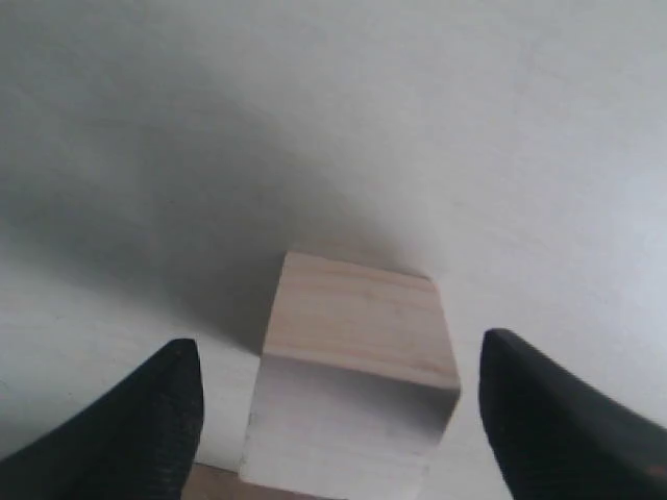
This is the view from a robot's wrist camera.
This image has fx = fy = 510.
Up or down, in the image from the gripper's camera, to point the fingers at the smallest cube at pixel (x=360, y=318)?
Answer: up
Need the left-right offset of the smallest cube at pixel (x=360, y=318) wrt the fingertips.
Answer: right: 0.5 cm
